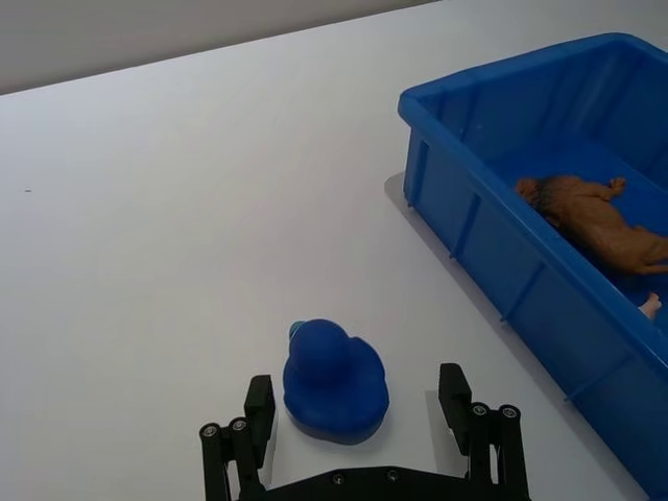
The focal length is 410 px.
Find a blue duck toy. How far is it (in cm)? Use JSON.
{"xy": [337, 399], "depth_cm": 16.6}
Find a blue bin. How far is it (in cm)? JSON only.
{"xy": [578, 106], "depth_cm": 29.3}
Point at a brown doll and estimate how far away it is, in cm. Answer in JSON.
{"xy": [576, 206], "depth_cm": 22.8}
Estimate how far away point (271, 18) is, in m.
0.412
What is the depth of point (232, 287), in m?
0.233
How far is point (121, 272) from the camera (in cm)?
23.5
